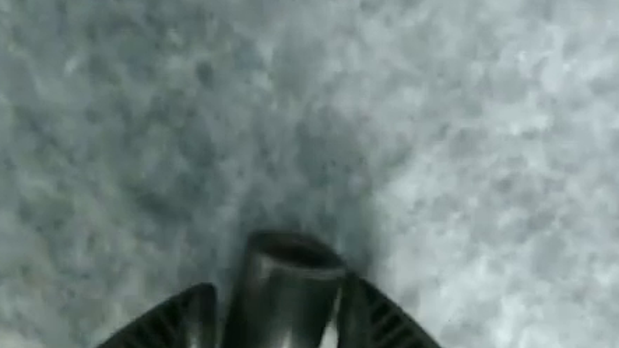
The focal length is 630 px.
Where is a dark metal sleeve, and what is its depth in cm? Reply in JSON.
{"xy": [277, 329], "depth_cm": 10.9}
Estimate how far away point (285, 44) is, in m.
0.107
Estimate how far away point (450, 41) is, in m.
0.105
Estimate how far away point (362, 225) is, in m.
0.115
